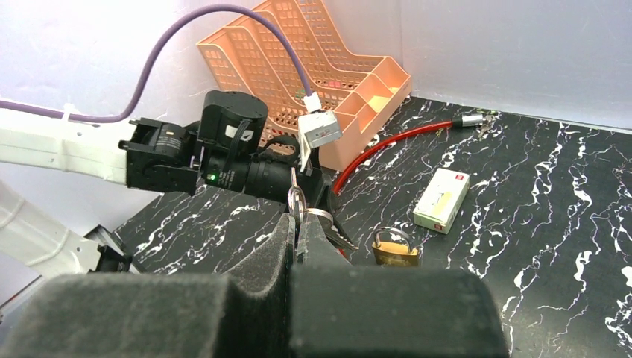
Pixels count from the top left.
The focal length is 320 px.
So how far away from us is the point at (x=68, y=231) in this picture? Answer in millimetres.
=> That's 462 millimetres.
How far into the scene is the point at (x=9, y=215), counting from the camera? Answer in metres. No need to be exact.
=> 0.39 metres, roughly.
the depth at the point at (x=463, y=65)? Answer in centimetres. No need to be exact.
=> Roughly 71 centimetres.
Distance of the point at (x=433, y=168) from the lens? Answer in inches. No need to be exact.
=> 25 inches from the camera.
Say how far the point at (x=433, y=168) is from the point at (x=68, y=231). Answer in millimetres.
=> That's roughly 616 millimetres.
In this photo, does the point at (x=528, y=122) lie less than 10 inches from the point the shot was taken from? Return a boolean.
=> False
